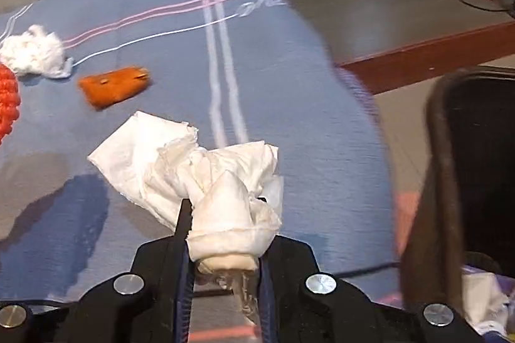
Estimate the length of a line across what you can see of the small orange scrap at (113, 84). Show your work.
Actual size: about 5.9 cm
Edge pixels: (84, 96), (148, 72)
Size in the image = sqrt((148 - 84)^2 + (96 - 72)^2) = 68 px
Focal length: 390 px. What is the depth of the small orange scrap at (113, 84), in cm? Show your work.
Depth = focal length * actual size / size in the image = 390 * 5.9 / 68 = 33.8 cm
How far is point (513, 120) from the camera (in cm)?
30.8
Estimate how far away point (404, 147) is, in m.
0.99
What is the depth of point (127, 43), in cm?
37.8
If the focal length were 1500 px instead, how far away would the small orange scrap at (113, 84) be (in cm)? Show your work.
Depth = focal length * actual size / size in the image = 1500 * 5.9 / 68 = 130.1 cm
